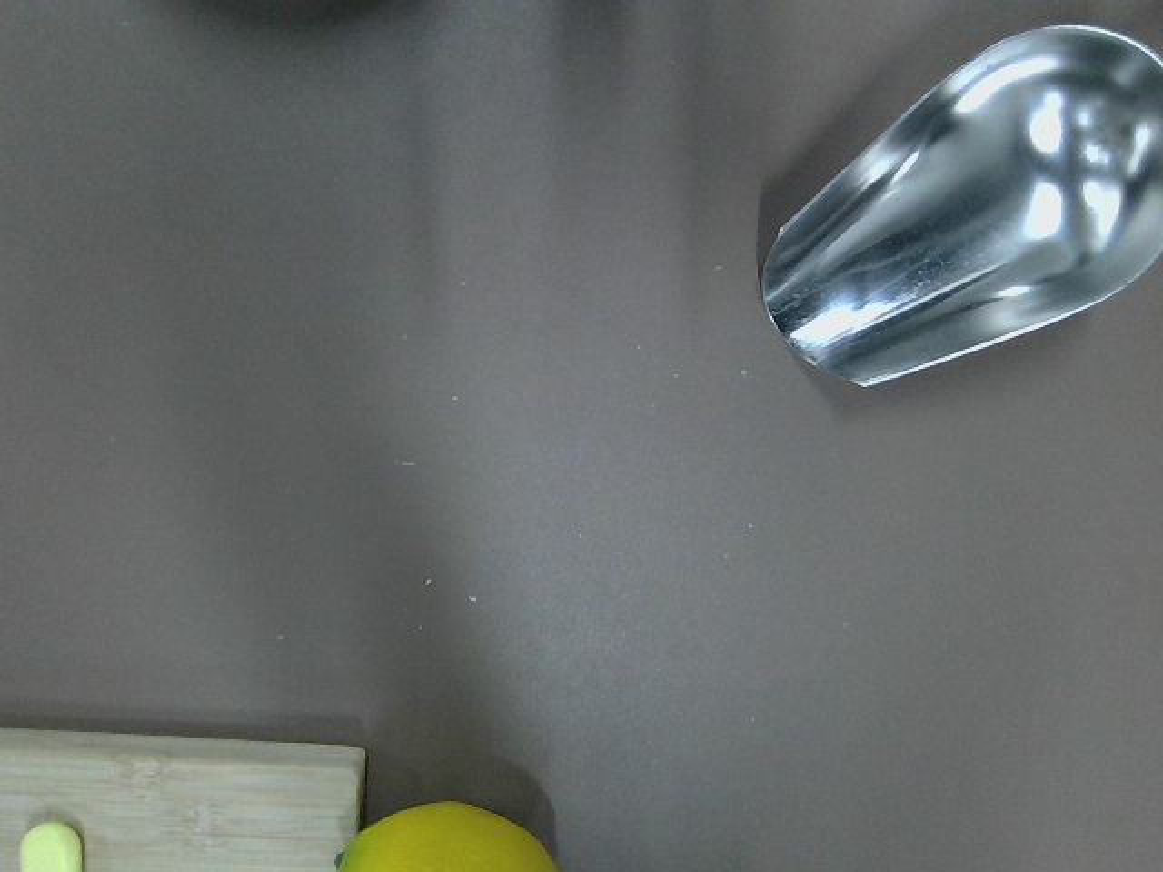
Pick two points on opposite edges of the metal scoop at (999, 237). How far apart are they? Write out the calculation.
True size ≈ 9.5 cm
Edge pixels: (910, 110), (1057, 320)
Size in pixels = √((1057 - 910)² + (320 - 110)²) = 256 px
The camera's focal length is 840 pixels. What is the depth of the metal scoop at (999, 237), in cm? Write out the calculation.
Distance from the camera = focal length × true size / size in pixels = 840 × 9.5 / 256 = 31.2 cm
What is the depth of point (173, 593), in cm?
34.2
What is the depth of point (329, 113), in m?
0.312
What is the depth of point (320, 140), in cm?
31.3
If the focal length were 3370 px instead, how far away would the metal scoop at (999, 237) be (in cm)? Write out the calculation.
Distance from the camera = focal length × true size / size in pixels = 3370 × 9.5 / 256 = 125.1 cm
